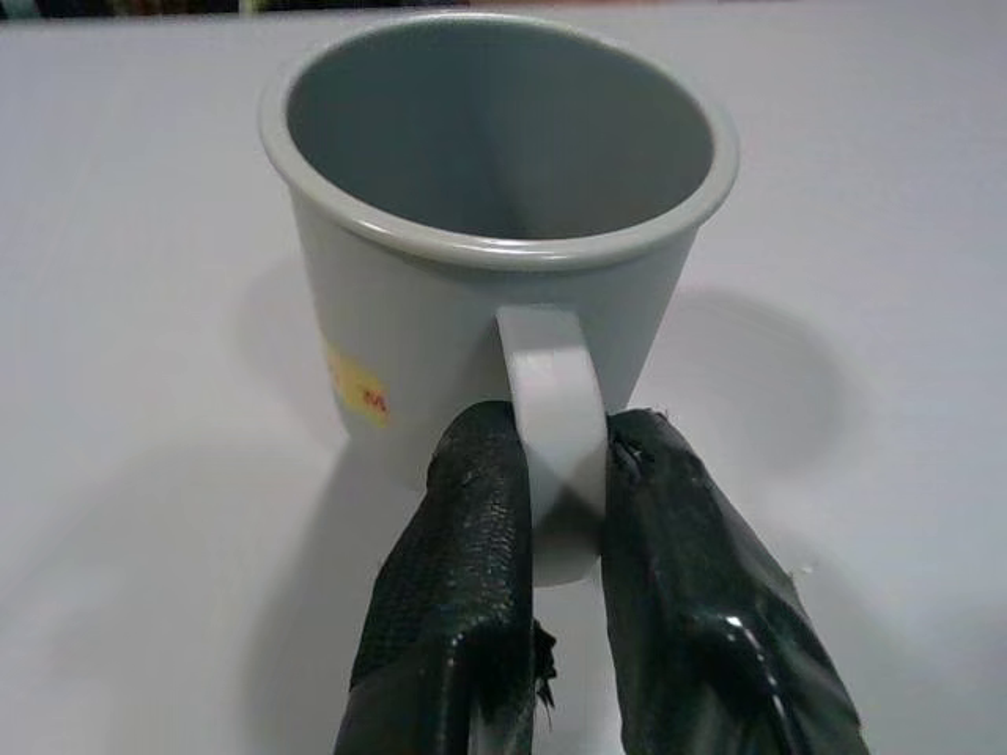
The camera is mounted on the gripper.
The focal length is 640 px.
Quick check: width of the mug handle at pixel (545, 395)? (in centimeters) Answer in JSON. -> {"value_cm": 1}
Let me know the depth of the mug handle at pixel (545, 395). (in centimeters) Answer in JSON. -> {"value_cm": 8}
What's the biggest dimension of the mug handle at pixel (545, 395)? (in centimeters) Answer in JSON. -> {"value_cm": 4}
